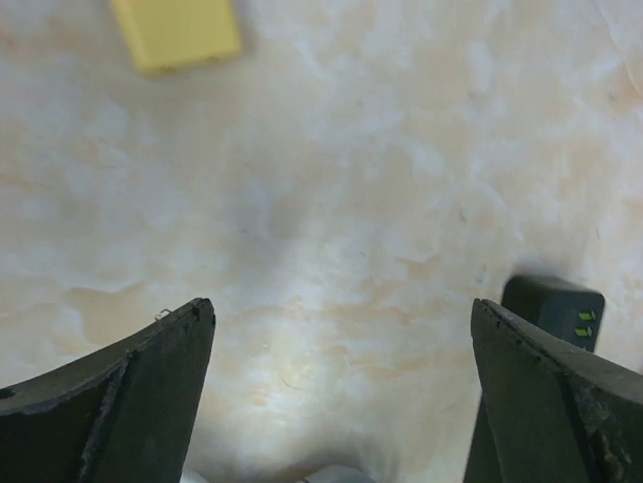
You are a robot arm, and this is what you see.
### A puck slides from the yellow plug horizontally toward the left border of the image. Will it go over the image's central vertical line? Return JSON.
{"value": "no"}

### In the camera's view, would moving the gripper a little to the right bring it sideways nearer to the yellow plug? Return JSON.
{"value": "no"}

